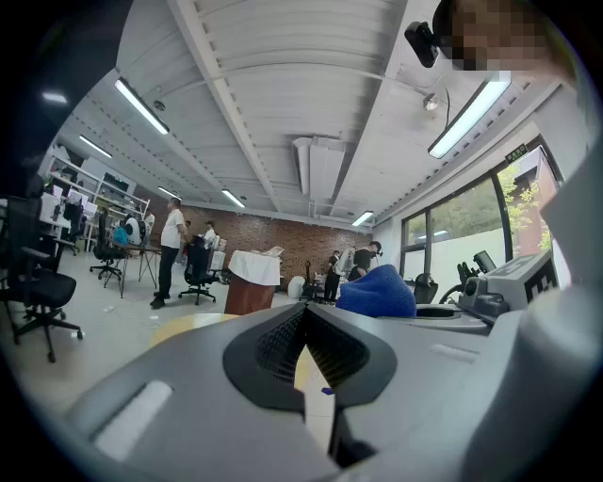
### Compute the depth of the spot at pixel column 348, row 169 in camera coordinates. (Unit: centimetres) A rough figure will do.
225 cm

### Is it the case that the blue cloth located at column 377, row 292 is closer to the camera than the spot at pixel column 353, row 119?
Yes

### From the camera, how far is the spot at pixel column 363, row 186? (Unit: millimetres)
2895 mm

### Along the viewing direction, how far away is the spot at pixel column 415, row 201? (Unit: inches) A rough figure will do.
102 in

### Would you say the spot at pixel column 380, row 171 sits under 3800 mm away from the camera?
Yes

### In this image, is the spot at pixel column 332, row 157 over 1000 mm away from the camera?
Yes

